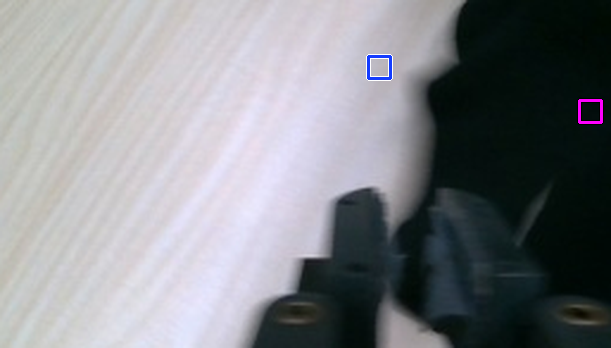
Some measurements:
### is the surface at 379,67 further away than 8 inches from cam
yep

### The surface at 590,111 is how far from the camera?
~8.5 inches

